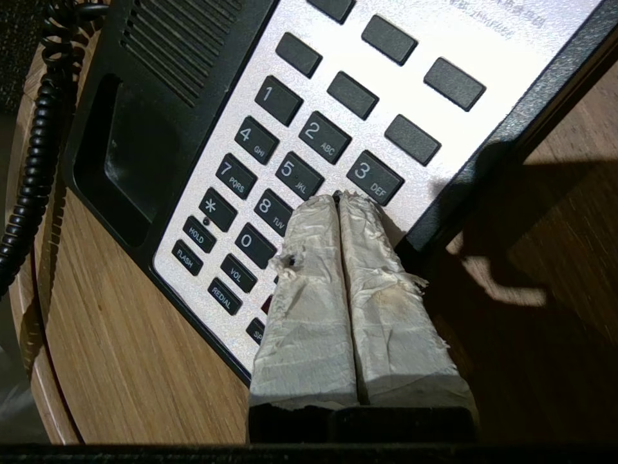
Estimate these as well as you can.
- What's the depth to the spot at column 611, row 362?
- About 13.9 centimetres
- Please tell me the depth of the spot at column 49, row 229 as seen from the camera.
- About 25.1 centimetres
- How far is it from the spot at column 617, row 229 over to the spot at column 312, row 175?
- About 9.9 centimetres
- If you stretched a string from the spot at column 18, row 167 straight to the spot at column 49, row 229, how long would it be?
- About 4.4 centimetres
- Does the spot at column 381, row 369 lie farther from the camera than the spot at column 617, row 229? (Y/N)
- N
